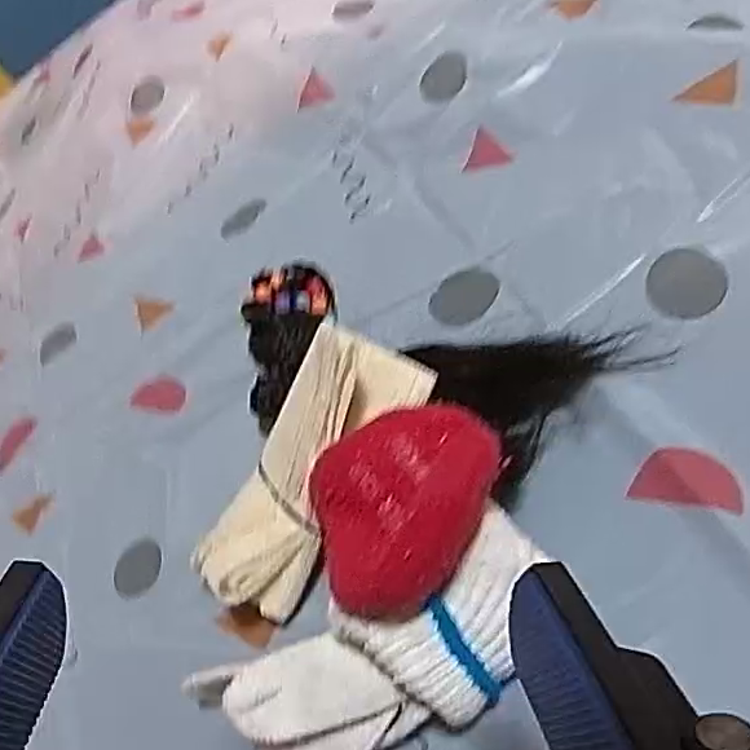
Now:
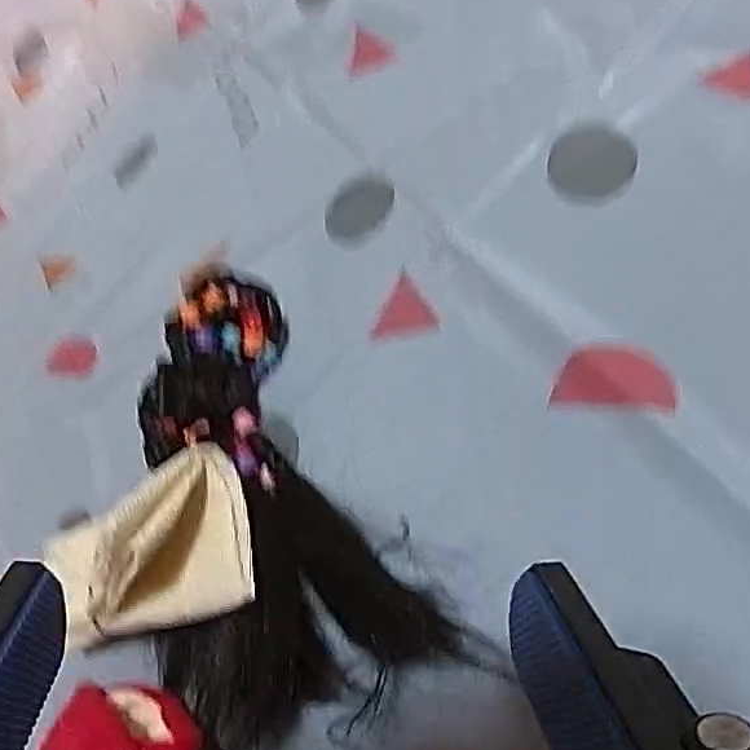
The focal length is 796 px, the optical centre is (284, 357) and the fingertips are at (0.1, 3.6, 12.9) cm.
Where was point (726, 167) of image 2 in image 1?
out of view
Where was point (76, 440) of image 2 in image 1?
[154, 474]
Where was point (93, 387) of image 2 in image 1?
[177, 426]
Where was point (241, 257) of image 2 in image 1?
[343, 325]
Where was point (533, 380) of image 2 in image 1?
[613, 473]
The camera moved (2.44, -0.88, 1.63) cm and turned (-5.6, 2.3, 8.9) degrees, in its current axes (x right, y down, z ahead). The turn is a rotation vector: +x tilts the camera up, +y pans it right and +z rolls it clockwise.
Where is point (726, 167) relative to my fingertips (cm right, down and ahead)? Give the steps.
Same point in image 1: out of view, so can't triangulate
Depth ≈ 20.7 cm
Right of the camera ≈ 13.2 cm
Down from the camera ≈ -5.7 cm
From the fingertips = (right, down, depth) - fingertips = (13.2, -5.7, 20.7) - (0.1, 3.6, 12.9) = (13.1, -9.3, 7.8) cm
Between the fingers? no
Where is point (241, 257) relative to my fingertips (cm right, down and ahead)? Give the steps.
Same point in image 1: (343, 325)
Lens distortion: small
Without the rotation = (343, 325) rotated by (5.6, -2.3, -8.9) degrees = (300, 241)
Parallax in x = 300 - 241 = 59 px
Pixels from centre = 300 - 284 = 16 px
Depth = (focal length × move right - pixels from centre × move ahead) / parallax = (796 × 2.44 - 16 × 1.63) / 59 = (1942.24 - 26.08) / 59 = 1916.16 / 59 = 32.5 cm
Right of the camera = (x - centre x) × depth / focal length = (241 - 284) × 32.5 / 796 = -1.8 cm
Down from the camera = (y - centre y) × depth / focal length = (257 - 357) × 32.5 / 796 = -4.1 cm
From the fingertips = (right, down, depth) - fingertips = (-1.8, -4.1, 32.5) - (0.1, 3.6, 12.9) = (-1.9, -7.7, 19.6) cm
Between the fingers? no
